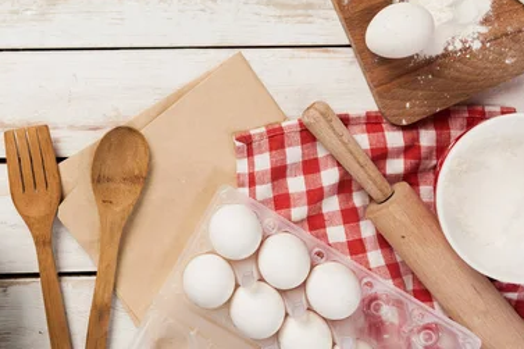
Give me the width of the white egg seen at x=400, y=31, please.
=> 4.3 cm
What's the camera's distance to the white egg seen at x=400, y=31?
=> 96.1 cm
How far do you reckon the white egg seen at x=400, y=31 is from the white ceramic bowl seen at x=523, y=198?
=> 17.9 cm
how far away is the white ceramic bowl seen at x=523, y=198 from the camera in this shot
=> 100.3 cm
